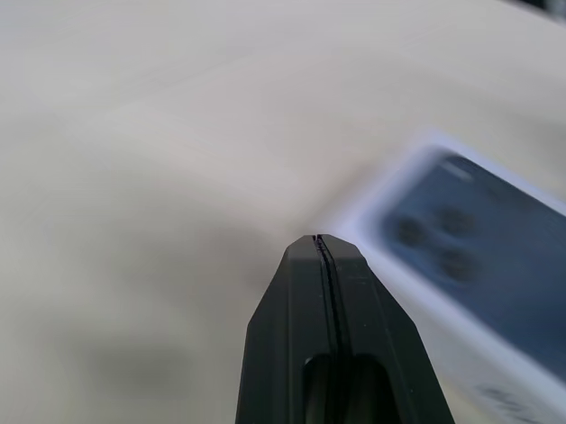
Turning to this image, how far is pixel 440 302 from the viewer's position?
0.398ft

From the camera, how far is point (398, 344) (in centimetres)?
6.1

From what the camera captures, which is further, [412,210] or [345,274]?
[412,210]

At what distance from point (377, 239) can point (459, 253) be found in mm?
31

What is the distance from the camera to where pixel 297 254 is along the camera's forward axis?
7.9cm

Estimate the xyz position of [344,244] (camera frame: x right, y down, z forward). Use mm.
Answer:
(15, 8, 85)

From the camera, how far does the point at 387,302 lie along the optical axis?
0.224 feet

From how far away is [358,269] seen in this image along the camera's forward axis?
0.240ft

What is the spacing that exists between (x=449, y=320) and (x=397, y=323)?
2.67 inches

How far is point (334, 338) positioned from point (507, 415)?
0.098 metres

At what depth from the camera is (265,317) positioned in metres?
0.067

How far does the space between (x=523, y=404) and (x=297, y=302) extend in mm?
102

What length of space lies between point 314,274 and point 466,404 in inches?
3.52

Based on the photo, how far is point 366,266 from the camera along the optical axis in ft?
0.245

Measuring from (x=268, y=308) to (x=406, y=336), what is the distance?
0.026 m

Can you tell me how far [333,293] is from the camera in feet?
0.221

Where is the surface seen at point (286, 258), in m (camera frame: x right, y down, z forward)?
(0.001, 0.011, 0.080)

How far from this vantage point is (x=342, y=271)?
72 mm

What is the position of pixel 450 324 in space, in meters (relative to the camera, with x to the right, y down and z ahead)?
(0.057, 0.038, 0.119)

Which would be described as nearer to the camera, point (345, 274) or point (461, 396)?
point (345, 274)
